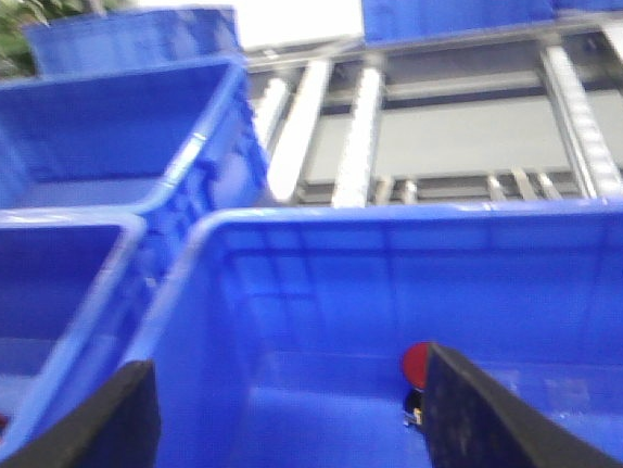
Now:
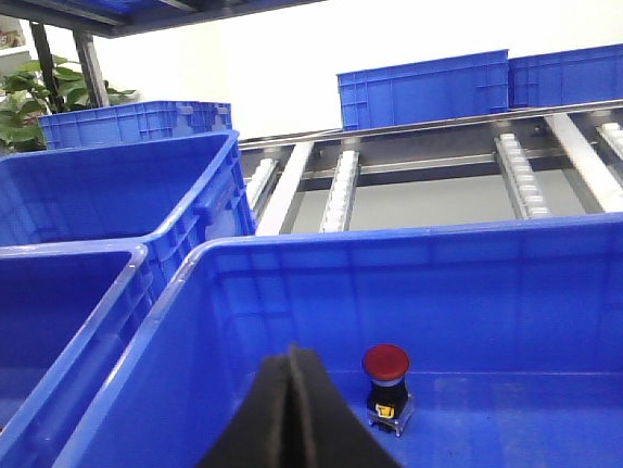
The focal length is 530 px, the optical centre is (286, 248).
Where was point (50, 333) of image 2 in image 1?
[44, 307]
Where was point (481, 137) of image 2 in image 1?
[524, 50]
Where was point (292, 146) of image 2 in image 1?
[308, 67]
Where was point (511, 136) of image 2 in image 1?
[561, 51]
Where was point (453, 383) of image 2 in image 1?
[501, 375]
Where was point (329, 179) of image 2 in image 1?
[348, 102]
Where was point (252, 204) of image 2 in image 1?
[264, 138]
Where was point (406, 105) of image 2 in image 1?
[437, 11]
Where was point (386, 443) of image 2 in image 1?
[425, 447]
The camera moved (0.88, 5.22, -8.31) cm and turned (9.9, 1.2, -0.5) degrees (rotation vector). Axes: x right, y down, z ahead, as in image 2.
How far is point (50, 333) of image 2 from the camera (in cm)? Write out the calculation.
In image 1: (44, 307)
Lens distortion: small
With the camera's turn undone = (44, 307) rotated by (-9.9, -1.2, 0.5) degrees = (21, 401)
Shift in y = 401 − 333 = 68 px
Pixels from centre = 401 − 248 = 153 px
Depth = (focal length × move down − pixels from centre × move ahead) / shift = (530 × 5.22 − 153 × (-8.31)) / 68 = (2766.6 − (-1271.43)) / 68 = 4038.03 / 68 = 59.4 cm
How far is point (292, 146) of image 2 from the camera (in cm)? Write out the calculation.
In image 1: (308, 67)
Lens distortion: small
With the camera's turn undone = (308, 67) rotated by (-9.9, -1.2, 0.5) degrees = (297, 165)
Shift in y = 165 − 146 = 19 px
Pixels from centre = 165 − 248 = -83 px
Depth = (focal length × move down − pixels from centre × move ahead) / shift = (530 × 5.22 − (-83) × (-8.31)) / 19 = (2766.6 − 689.73) / 19 = 2076.87 / 19 = 109.3 cm
